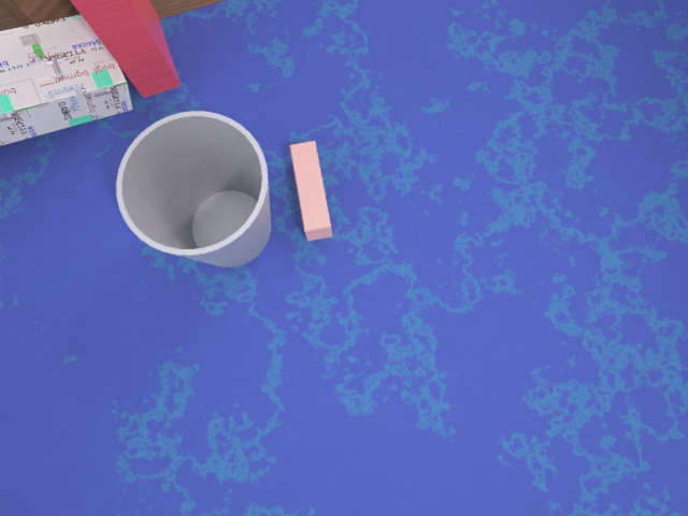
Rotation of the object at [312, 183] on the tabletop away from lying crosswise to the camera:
80 degrees
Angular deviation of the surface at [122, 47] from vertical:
0 degrees
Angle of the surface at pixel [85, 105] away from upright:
0 degrees
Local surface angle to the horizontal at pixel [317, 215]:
0 degrees
